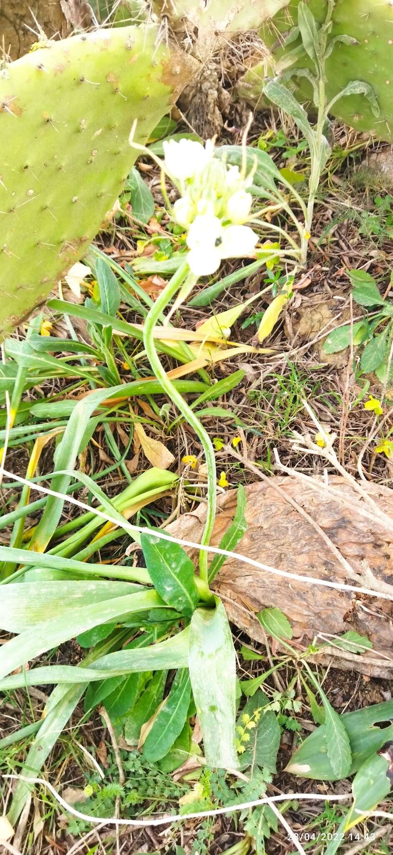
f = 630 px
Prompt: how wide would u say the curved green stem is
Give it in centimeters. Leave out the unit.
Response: 0.7

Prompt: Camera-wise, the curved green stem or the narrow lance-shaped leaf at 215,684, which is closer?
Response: curved green stem

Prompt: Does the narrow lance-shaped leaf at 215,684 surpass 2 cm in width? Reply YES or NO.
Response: YES

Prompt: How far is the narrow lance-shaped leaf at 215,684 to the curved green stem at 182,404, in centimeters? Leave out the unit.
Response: 26.3

